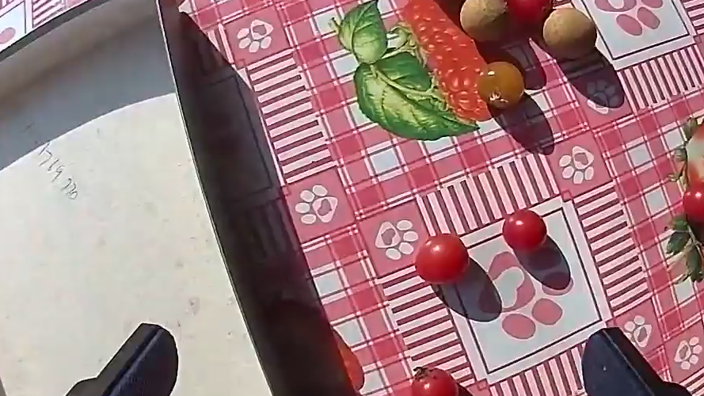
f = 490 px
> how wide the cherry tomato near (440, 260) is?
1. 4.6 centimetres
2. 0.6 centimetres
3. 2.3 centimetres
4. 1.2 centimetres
3
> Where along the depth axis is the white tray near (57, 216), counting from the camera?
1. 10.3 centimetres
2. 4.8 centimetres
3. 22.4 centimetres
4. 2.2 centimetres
3
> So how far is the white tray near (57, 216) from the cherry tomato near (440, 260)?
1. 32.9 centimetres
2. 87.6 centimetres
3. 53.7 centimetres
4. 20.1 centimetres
4
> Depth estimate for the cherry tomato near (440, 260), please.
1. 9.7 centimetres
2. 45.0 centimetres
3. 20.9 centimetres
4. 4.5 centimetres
3
